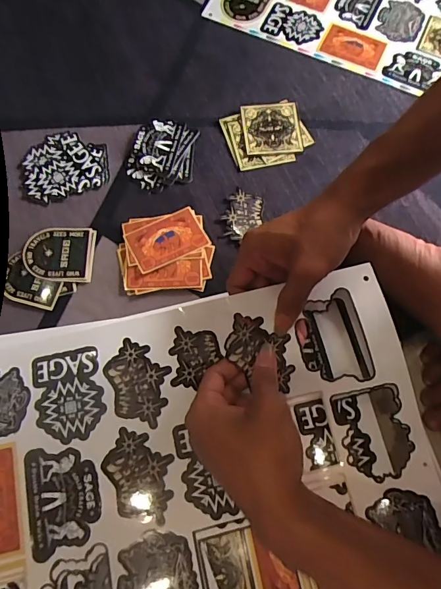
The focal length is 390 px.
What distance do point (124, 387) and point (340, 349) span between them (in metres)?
0.200

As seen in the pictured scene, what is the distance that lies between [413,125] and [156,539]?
0.370 m

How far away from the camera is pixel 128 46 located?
498 mm

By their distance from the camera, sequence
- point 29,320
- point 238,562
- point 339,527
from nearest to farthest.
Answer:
point 339,527
point 238,562
point 29,320

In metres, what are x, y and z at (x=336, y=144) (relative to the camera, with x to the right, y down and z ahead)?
(0.137, -0.177, 0.463)

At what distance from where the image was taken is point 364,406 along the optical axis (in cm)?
34.8

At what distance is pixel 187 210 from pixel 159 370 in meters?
0.182

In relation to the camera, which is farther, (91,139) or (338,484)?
(91,139)

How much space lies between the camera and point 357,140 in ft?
1.524

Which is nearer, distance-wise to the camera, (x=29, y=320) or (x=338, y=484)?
(x=338, y=484)

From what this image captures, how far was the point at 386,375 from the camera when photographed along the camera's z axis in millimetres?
334

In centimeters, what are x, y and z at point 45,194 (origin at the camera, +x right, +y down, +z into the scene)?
(-19.4, -11.0, 43.5)

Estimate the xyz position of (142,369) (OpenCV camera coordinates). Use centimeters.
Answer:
(-6.9, 6.6, 34.7)

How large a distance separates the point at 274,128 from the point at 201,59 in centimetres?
13.8

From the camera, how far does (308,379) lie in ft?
1.119

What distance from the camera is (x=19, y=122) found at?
46.4 centimetres

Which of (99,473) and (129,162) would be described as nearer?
(99,473)

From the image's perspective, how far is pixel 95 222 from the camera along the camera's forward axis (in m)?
0.430

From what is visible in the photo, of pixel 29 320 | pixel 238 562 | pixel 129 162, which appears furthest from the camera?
pixel 129 162

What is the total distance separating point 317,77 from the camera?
0.489 metres

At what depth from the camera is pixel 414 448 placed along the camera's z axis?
13.08 inches

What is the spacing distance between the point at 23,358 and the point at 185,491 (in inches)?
7.14

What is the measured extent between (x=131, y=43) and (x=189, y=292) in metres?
0.344
